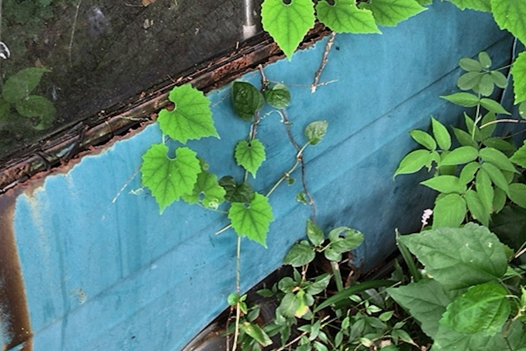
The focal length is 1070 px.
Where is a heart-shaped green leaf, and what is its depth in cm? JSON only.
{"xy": [287, 19], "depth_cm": 153.7}
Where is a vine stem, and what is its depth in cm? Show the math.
Location: (322, 63)
Edge pixels: (312, 93), (334, 32)
Size in the image = √((334 − 312)² + (93 − 32)²) = 65 px
Real size ≈ 10.0 cm
Distance = focal length × real size ÷ size in the image = 1070 × 10.0 ÷ 65 = 164.6 cm
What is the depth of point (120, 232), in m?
1.459
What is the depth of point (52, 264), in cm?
139.8
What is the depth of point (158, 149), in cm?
145.3
